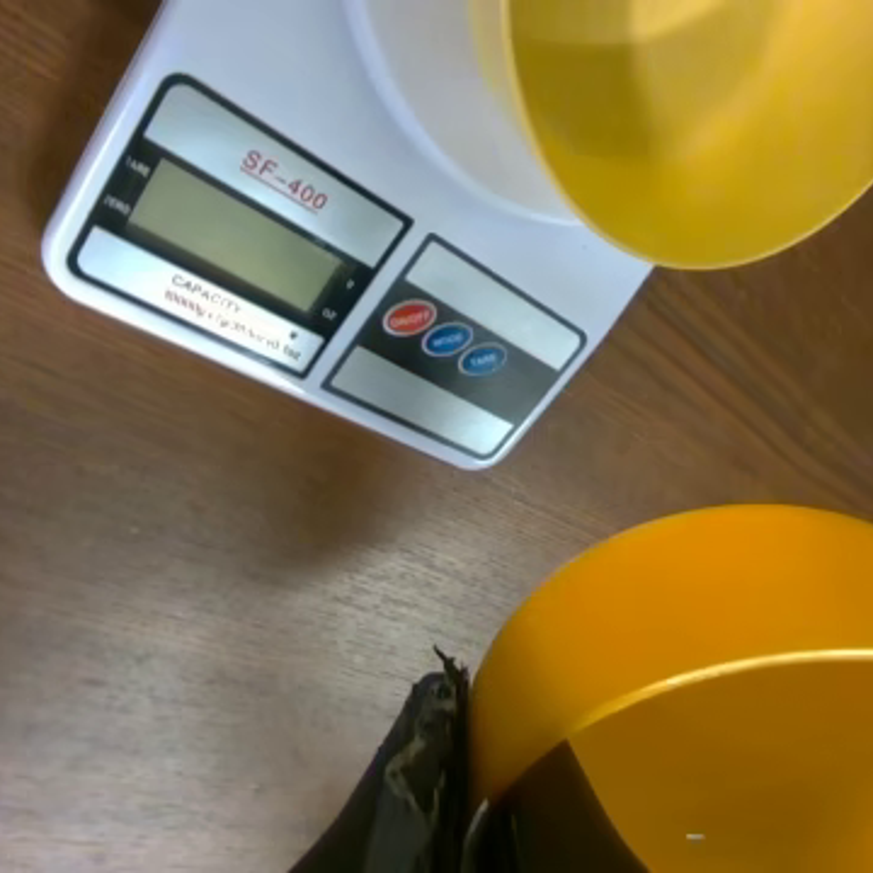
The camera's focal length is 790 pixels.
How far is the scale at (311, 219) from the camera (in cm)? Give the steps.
Physical span ~ 15.3 cm
Edges: (120, 85), (624, 305)
Span in pixels = sqrt((624 - 120)**2 + (305 - 85)**2) = 550 px
Depth = focal length * physical span / span in pixels = 790 * 15.3 / 550 = 22.0 cm
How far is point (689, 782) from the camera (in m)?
0.106
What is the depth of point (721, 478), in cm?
35.2
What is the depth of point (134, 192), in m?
0.184
